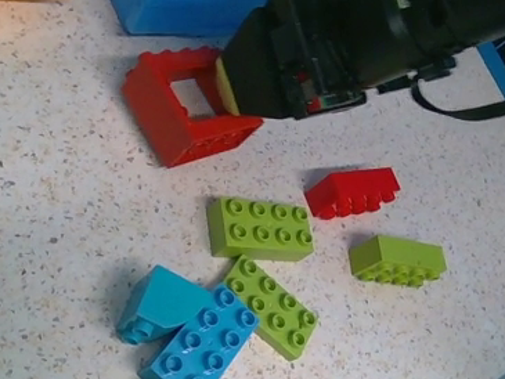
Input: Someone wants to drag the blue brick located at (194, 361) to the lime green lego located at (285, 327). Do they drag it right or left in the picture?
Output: Right
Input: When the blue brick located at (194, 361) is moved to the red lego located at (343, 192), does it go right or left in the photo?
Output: Right
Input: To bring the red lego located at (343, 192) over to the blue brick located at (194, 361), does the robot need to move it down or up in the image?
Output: Down
